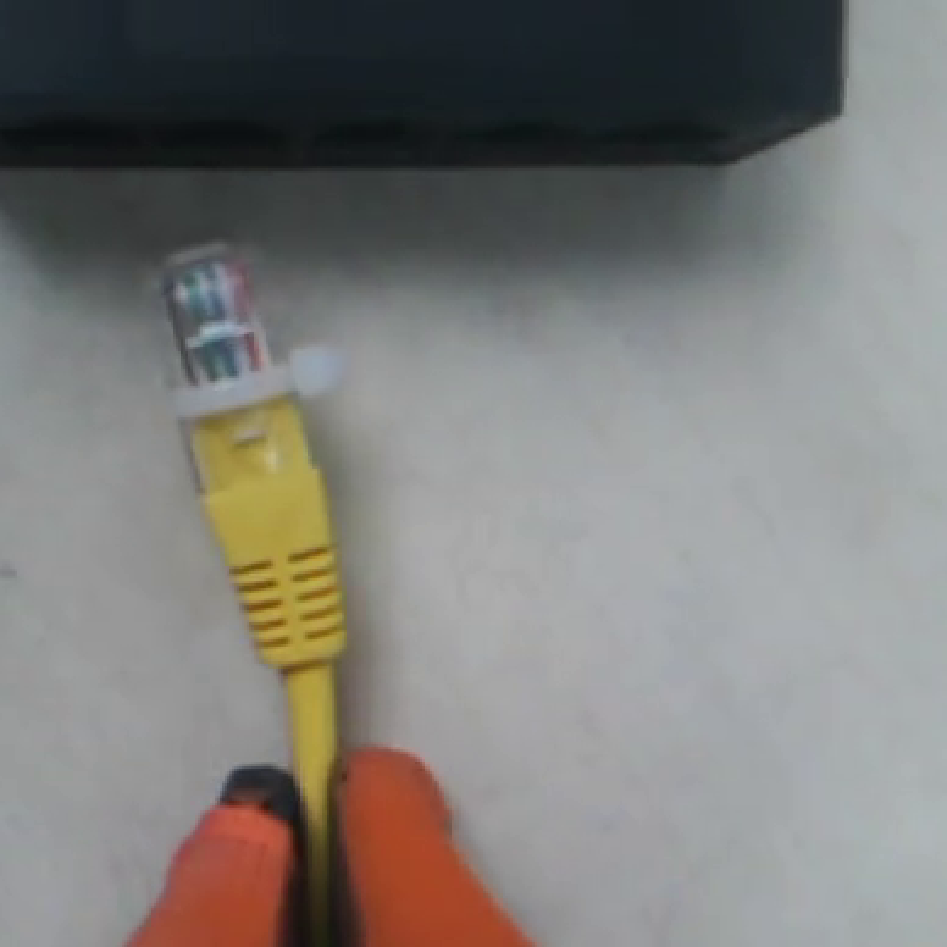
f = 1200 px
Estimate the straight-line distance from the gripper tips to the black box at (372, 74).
75 millimeters

